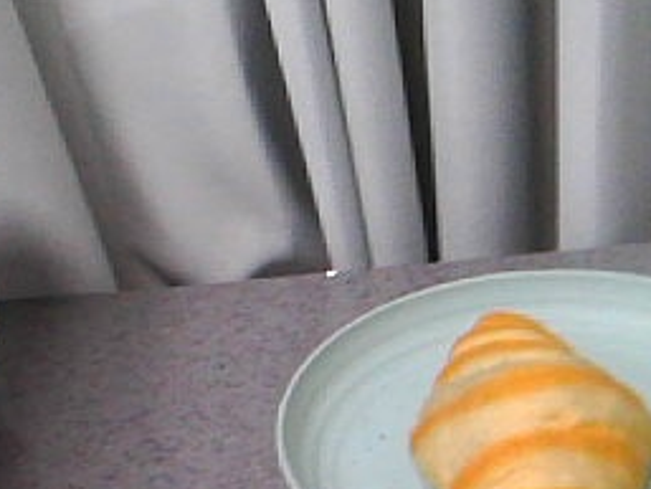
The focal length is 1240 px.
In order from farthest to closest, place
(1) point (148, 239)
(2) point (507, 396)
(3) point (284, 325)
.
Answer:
(1) point (148, 239) > (3) point (284, 325) > (2) point (507, 396)

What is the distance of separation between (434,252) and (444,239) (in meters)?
0.012

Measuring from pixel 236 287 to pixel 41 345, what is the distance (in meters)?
0.103

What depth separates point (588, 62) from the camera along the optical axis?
592mm

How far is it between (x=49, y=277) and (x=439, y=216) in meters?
0.202

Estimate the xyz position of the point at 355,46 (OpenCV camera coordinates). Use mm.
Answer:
(13, -90, 581)

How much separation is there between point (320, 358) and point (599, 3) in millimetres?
207

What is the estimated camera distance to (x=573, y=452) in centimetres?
42.1

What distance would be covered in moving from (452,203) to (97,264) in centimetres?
18.4

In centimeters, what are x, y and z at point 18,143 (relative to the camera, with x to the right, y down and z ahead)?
(-15.0, -5.0, 59.9)

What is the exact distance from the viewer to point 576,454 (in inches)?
16.57

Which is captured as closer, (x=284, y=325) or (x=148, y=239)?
(x=284, y=325)

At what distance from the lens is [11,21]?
0.581 m

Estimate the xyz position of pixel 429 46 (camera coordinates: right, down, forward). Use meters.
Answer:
(0.047, -0.092, 0.596)

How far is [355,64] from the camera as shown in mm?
585

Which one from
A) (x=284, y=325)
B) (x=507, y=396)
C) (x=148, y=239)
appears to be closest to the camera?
(x=507, y=396)

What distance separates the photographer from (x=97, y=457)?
1.683 feet

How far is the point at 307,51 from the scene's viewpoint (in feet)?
1.910

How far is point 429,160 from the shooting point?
2.077ft

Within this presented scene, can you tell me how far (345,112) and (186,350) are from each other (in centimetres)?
13.7

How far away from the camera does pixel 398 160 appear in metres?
0.611

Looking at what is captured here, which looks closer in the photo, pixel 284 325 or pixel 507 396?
pixel 507 396
